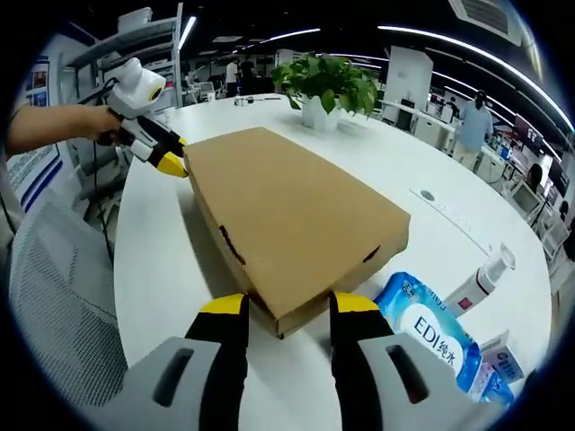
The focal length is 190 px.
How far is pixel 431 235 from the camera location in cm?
26.1

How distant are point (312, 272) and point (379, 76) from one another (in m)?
6.29

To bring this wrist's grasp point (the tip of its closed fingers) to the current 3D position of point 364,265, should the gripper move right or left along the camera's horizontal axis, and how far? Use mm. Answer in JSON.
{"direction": "right", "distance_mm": 43}

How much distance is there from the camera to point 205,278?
0.20m

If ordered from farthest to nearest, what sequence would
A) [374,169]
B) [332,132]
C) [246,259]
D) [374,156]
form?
[332,132] → [374,156] → [374,169] → [246,259]

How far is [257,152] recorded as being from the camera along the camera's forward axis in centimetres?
23.7

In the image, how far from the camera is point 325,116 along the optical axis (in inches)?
23.11

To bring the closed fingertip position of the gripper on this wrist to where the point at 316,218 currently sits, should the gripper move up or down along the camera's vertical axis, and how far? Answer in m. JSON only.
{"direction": "up", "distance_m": 0.050}

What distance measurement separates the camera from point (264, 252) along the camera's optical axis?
12.3 centimetres

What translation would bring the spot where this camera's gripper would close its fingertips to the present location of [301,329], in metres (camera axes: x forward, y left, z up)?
(0.033, -0.001, -0.060)

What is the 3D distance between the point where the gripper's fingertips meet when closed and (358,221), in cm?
6.8

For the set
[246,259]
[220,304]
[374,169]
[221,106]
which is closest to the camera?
[220,304]

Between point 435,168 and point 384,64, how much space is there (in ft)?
19.50

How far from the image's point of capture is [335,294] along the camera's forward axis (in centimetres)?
10.2

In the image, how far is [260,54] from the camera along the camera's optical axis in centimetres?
475.7

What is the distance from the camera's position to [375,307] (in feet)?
0.27

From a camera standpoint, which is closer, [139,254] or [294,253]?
[294,253]

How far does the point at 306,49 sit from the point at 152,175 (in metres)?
7.00

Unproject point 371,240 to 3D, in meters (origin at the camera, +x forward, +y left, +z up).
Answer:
(0.131, -0.062, -0.021)

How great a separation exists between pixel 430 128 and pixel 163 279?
325.6cm

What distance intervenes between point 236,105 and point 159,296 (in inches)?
45.42

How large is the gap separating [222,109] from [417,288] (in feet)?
3.89

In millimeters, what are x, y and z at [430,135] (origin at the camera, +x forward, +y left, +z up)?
(2101, -2160, 1169)

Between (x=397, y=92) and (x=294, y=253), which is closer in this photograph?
(x=294, y=253)

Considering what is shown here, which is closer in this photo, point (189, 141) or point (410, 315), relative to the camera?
point (410, 315)

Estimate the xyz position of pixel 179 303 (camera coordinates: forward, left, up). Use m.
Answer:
(0.169, 0.123, -0.102)

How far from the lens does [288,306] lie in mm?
94
